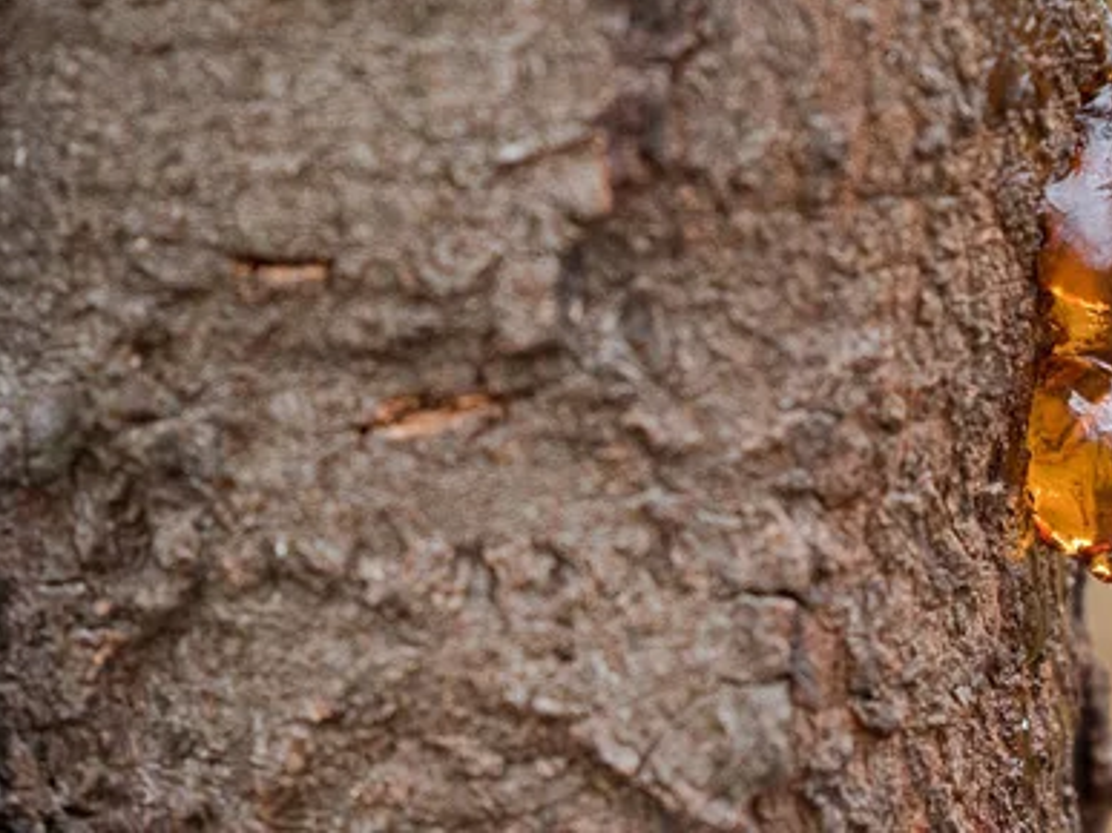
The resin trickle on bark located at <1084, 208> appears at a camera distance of 9 inches.
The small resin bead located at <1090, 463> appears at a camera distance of 10 inches.
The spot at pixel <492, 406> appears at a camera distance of 9 inches.
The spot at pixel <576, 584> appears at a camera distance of 9 inches.
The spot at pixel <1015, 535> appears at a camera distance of 10 inches.
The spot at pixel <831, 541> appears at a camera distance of 9 inches.
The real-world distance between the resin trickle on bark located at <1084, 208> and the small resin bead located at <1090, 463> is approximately 1 inch.
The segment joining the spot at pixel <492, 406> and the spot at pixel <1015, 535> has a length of 2 inches.
